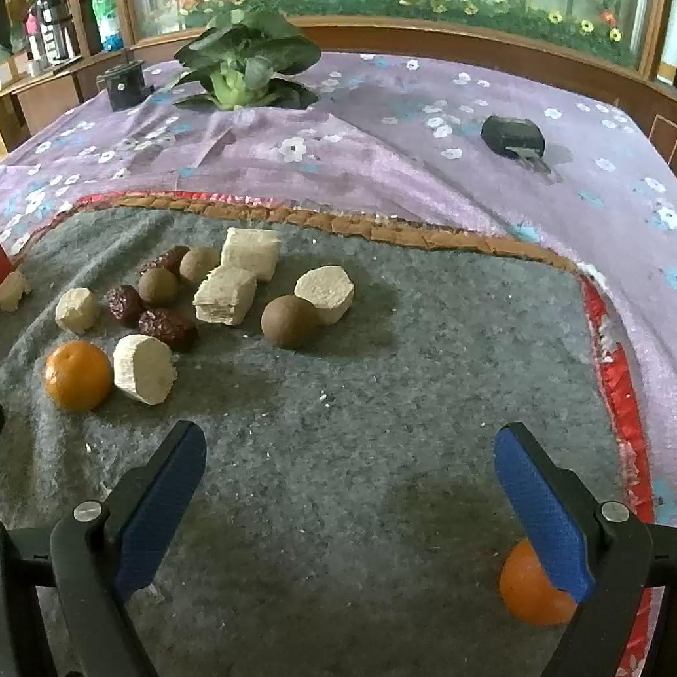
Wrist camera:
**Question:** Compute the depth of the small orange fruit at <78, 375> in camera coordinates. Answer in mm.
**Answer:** roughly 147 millimeters

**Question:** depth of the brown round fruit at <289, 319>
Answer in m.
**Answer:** roughly 0.170 meters

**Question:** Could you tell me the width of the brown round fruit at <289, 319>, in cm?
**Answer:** roughly 2.5 centimeters

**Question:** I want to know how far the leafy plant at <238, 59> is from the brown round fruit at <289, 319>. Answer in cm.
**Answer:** roughly 32.5 centimeters

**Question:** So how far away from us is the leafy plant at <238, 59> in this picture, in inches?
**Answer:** roughly 13.4 inches

